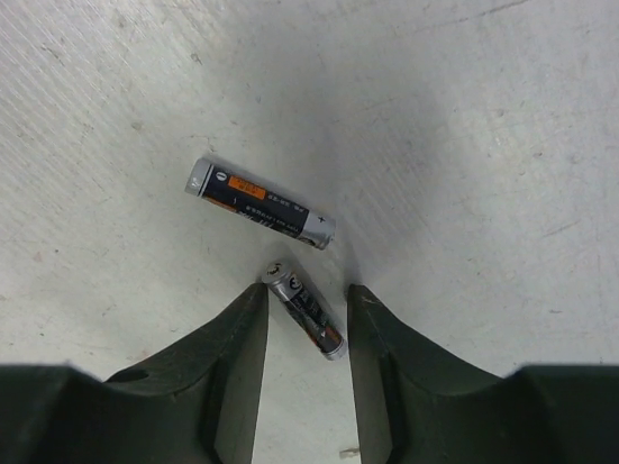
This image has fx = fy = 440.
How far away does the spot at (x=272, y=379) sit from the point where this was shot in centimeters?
17.7

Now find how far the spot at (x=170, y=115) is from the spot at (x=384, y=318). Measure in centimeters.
7.5

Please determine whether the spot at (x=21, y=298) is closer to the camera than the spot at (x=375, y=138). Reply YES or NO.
NO

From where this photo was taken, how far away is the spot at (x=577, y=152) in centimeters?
11.7

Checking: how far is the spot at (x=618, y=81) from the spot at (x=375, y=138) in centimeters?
6.0

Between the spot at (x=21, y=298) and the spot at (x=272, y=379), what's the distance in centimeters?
9.6

